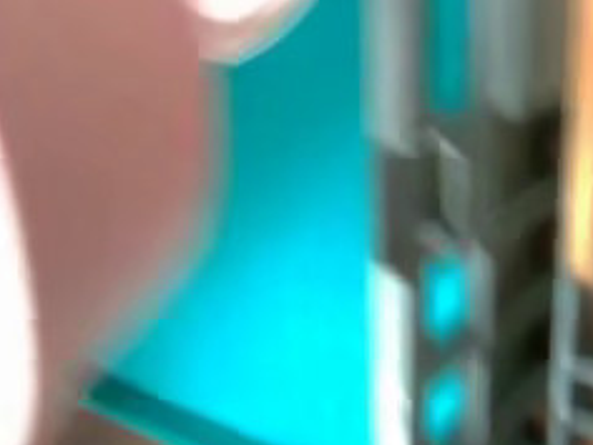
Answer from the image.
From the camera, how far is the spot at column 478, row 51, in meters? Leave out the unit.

0.198

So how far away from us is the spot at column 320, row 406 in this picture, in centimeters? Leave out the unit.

35.5

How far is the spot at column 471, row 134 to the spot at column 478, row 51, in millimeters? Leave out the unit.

21

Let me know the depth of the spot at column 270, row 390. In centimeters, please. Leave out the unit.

37.4

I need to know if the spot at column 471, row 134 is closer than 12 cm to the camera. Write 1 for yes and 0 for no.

0

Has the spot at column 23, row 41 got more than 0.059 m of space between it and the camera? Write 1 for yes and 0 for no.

1

